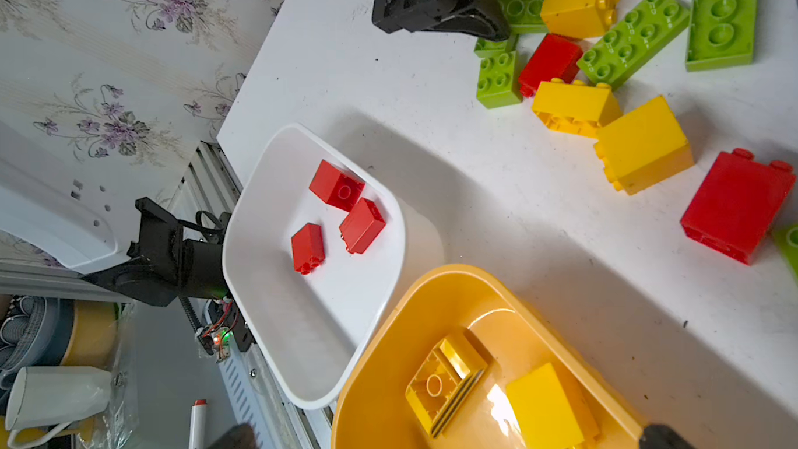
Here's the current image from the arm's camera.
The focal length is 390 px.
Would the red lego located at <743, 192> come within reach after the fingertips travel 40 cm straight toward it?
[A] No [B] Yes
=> B
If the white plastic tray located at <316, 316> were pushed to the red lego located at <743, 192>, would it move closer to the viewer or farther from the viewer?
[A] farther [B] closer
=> B
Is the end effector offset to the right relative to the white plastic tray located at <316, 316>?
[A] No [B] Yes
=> B
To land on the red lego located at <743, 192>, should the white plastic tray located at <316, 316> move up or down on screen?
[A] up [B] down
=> A
